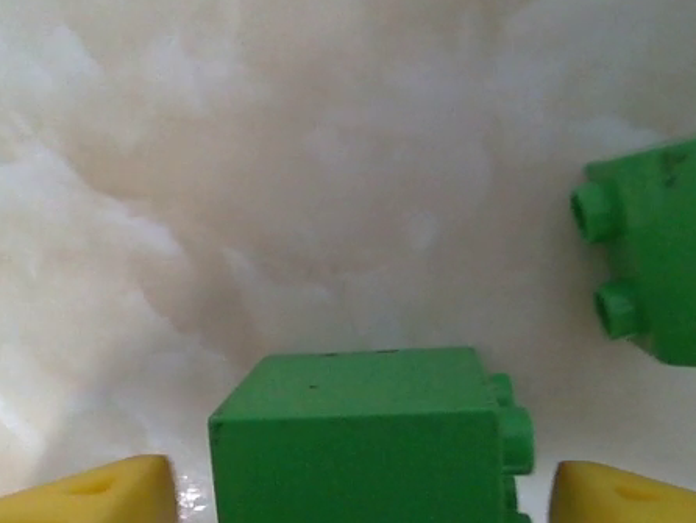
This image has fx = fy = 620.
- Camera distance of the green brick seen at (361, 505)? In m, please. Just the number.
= 0.080
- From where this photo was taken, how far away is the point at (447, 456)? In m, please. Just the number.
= 0.078
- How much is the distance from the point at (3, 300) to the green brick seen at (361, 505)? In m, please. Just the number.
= 0.080
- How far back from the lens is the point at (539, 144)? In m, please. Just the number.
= 0.103
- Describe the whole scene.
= A camera looks down at a cream and white mottled surface. One green block with studs on its side sits at the bottom between two yellow gripper tips, and another green block is partly cut off at the right edge. The rest of the surface is empty.
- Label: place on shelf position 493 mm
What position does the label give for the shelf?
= The label gives a position of 493 mm.
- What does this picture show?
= It shows two green toy bricks on a pale, mottled surface, with yellow gripper tips at the bottom corners.
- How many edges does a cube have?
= A cube has twelve edges.
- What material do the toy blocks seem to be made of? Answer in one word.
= Plastic
